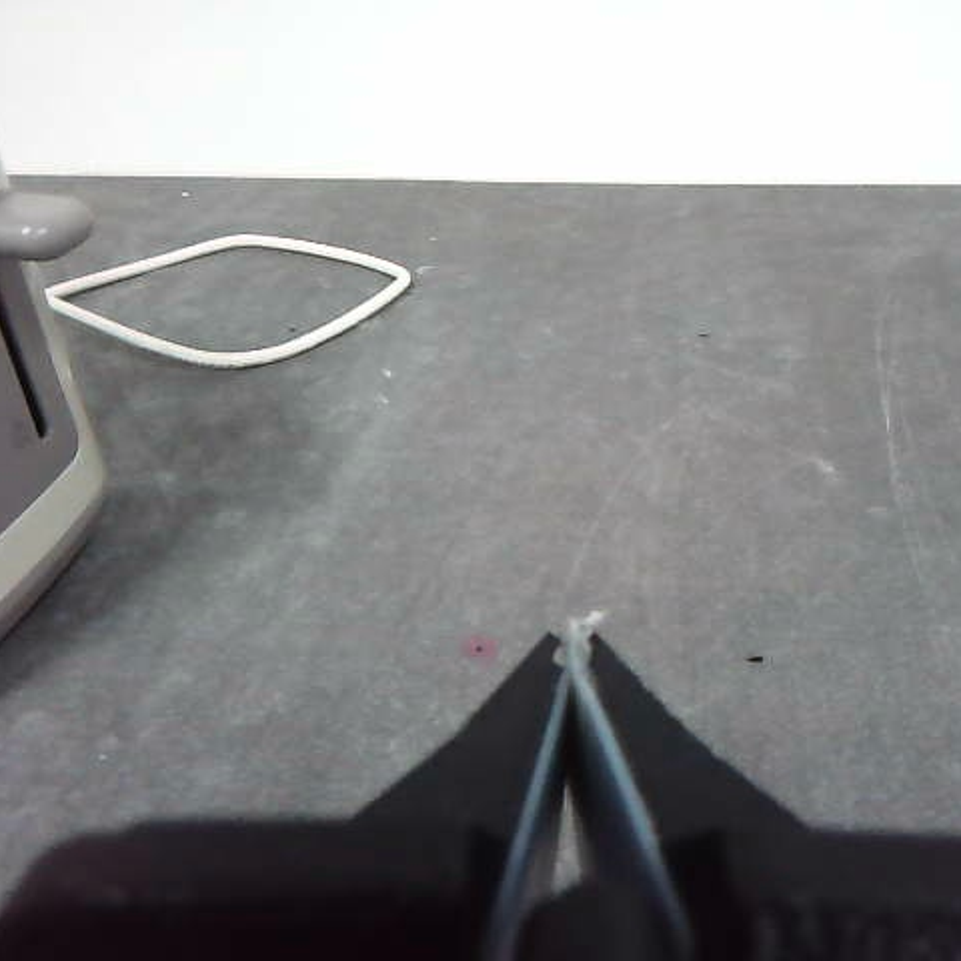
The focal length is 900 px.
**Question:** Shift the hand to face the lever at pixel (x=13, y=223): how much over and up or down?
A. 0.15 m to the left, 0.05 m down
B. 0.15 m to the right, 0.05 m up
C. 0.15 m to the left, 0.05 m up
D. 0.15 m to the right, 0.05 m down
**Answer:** C

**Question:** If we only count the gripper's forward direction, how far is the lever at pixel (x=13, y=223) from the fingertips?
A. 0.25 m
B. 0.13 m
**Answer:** B

